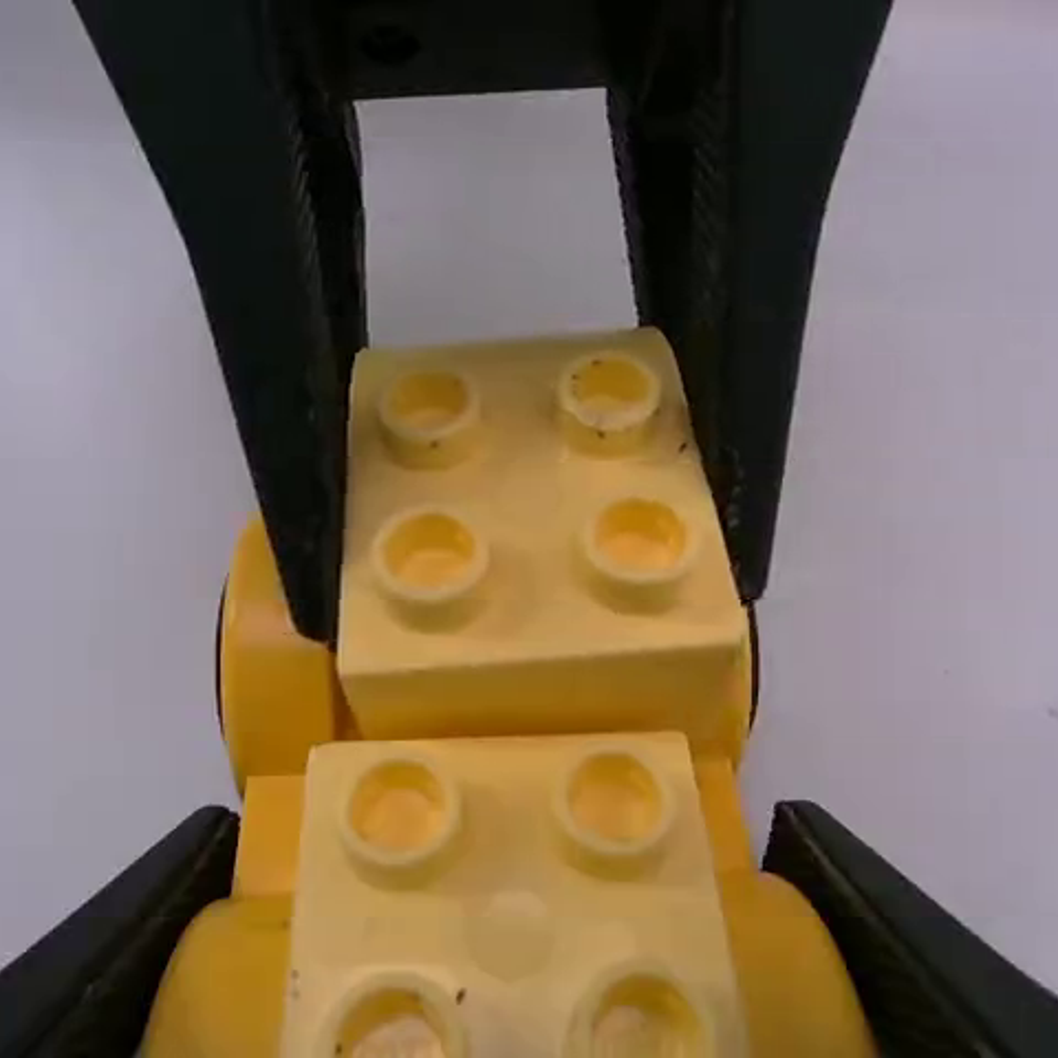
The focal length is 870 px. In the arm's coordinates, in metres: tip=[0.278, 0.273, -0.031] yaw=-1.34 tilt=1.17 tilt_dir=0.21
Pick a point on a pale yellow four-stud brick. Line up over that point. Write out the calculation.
Pale yellow four-stud brick: at (538, 488)
Where the gripper would land: (520, 856)
Gap right in the image ≈ 0.000 m
Gap up in the image ≈ 0.016 m
Image right, in the arm's axes = (cos(yaw), sin(yaw)) = (cos(-1.34), sin(-1.34)) = (0.229, -0.973)
Image up, in the arm's axes = (-sin(yaw), cos(yaw)) = (0.973, 0.229)
Move = gap right × image right + gap up × image up = 0.000 × (0.229, -0.973) + 0.016 × (0.973, 0.229) = (0.016, 0.004) m
Goal = tip + move = (0.278, 0.273) + (0.016, 0.004) = (0.294, 0.277) m
Distance to move = √(0.016² + 0.004²) = 0.016 m
Lined up to begin with (within 0.02 m)? 0.016 < 0.02, so yes
